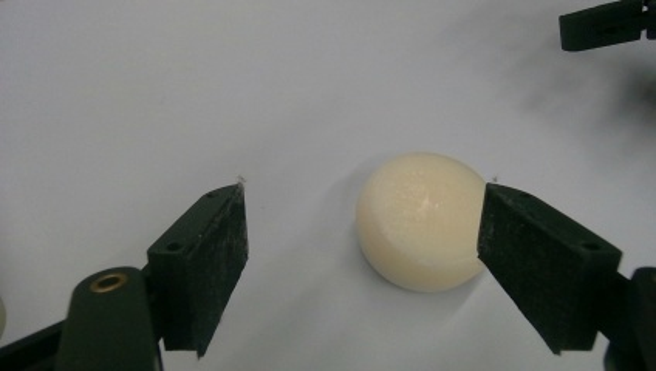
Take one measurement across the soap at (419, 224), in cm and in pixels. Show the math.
Physical size: about 6.6 cm
Edges: (417, 291), (422, 153)
Size in the image = sqrt((422 - 417)^2 + (291 - 153)^2) = 138 px
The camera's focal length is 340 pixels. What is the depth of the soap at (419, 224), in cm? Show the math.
Distance from the camera = focal length * physical size / size in the image = 340 * 6.6 / 138 = 16.3 cm
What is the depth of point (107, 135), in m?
0.211
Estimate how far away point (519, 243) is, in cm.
8.1
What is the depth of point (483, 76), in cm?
26.1
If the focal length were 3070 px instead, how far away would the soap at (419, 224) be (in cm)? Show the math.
Distance from the camera = focal length * physical size / size in the image = 3070 * 6.6 / 138 = 146.8 cm
